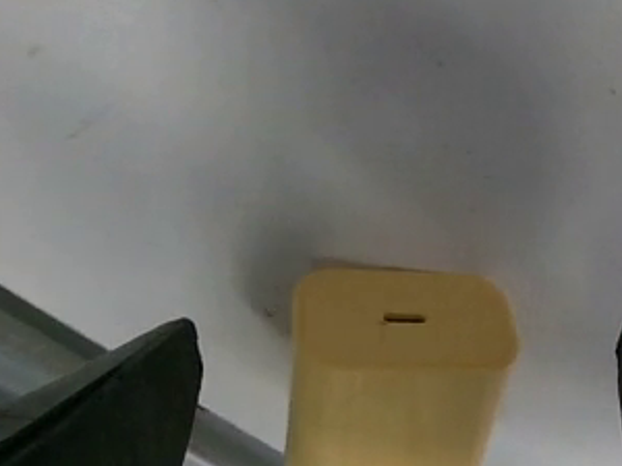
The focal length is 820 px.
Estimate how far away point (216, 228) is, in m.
0.158
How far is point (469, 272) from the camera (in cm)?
16.8
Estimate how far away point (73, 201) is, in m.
0.153
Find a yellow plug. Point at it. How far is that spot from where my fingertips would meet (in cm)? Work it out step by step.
Where the fingertips would meet: at (404, 339), depth ≈ 14.9 cm
Yellow plug: at (401, 388), depth ≈ 14.9 cm
Forward = object depth - fingertip depth = 14.9 - 14.9 = 0.0 cm
Right of the fingertips ≈ -0.1 cm
Down from the fingertips ≈ 0.9 cm
Distance = √(forward² + right² + down²) = √(0.0² + (-0.1)² + 0.9²) = 0.9 cm
